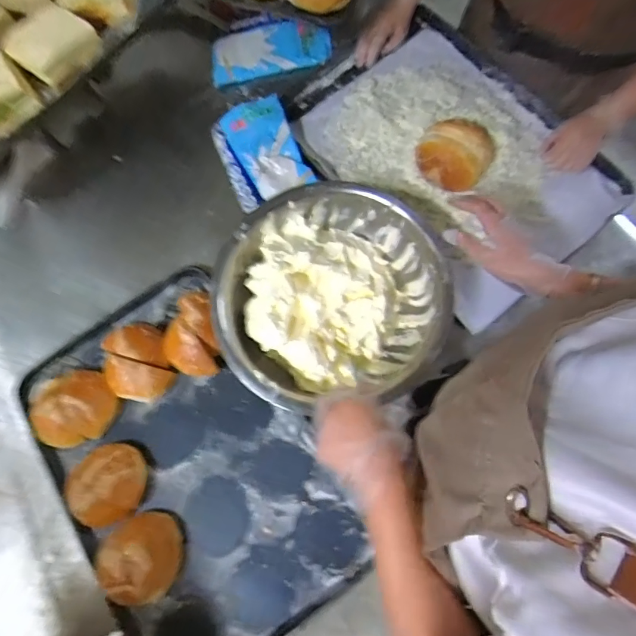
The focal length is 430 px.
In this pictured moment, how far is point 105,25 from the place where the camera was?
753 mm

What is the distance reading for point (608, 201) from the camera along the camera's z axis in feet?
2.572

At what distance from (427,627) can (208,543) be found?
0.427m

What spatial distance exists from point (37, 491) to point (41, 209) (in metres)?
0.543

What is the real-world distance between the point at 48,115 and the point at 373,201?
2.281 ft

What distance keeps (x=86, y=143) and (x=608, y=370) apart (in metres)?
1.000

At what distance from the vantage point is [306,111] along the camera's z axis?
35.27 inches

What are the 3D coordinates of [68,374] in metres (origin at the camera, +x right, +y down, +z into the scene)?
(-0.449, 0.101, 0.773)

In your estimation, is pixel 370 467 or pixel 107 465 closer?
pixel 370 467

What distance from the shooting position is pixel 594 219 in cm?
78.0

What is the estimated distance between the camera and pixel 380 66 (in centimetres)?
90.7

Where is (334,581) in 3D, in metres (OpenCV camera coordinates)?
(0.026, 0.406, 0.661)

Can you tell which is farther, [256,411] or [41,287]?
[41,287]

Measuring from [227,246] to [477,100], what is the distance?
0.576 meters

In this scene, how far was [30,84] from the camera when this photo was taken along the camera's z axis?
2.412 ft

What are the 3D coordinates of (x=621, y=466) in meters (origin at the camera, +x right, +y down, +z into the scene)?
(0.154, 0.076, 0.218)

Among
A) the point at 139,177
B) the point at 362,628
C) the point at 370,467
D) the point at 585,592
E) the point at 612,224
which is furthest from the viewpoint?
the point at 362,628

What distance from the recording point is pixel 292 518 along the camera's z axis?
27.46 inches

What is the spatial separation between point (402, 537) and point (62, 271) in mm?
786

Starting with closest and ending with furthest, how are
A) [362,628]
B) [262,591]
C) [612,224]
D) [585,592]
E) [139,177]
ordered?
[585,592] < [262,591] < [612,224] < [139,177] < [362,628]

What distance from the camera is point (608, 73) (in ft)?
2.568

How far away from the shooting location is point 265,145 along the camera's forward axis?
0.819 meters

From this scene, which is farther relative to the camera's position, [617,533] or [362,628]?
[362,628]
